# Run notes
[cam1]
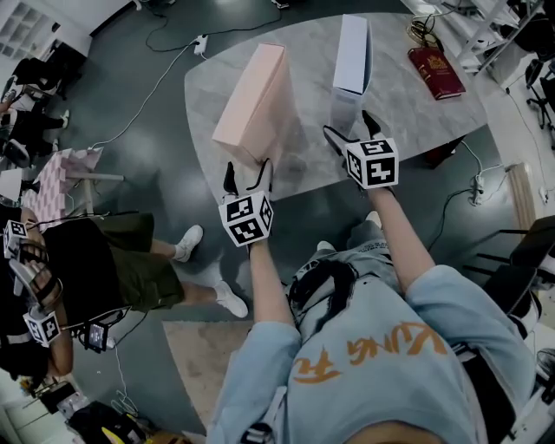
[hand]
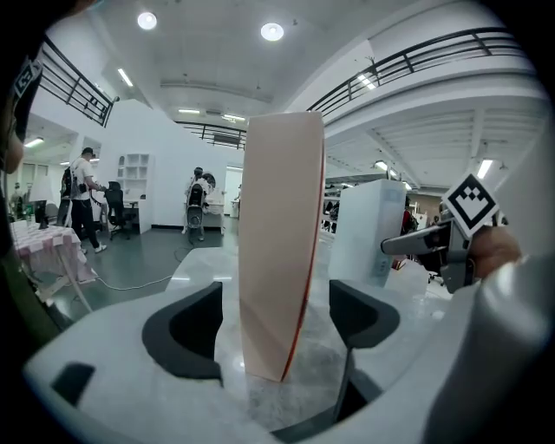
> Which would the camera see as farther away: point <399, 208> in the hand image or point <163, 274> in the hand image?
Point <163, 274> in the hand image
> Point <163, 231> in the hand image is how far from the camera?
2.62 m
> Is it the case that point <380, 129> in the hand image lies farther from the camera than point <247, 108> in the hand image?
Nope
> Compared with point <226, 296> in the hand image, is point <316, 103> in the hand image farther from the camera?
Yep
